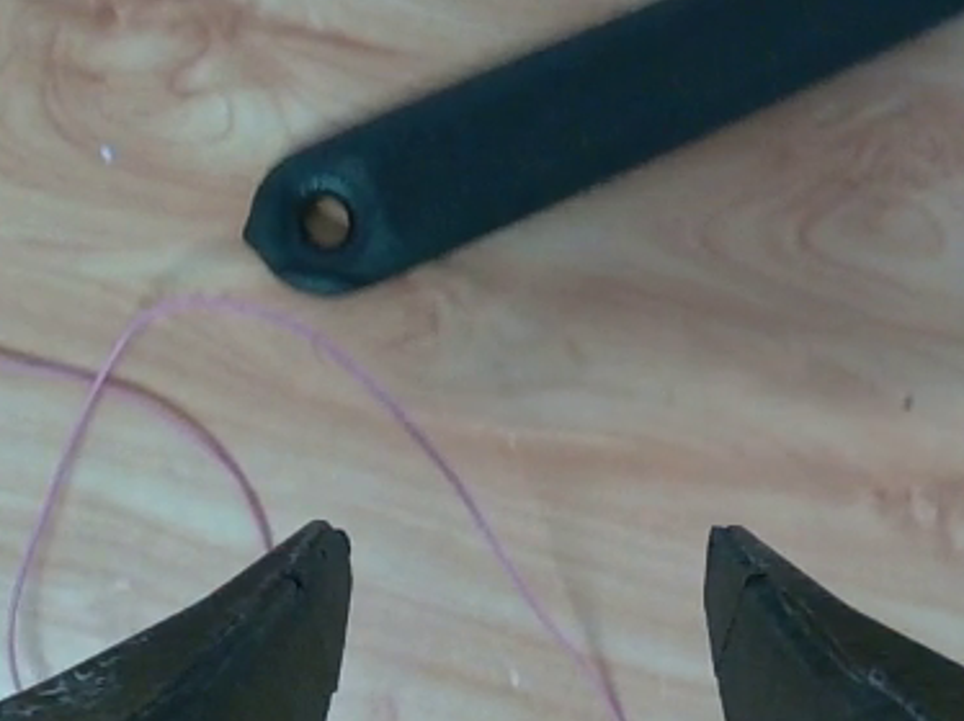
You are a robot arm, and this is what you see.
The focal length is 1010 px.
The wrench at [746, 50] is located 9 cm from the end effector's fingertips.
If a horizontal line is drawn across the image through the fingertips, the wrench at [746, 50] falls above it.
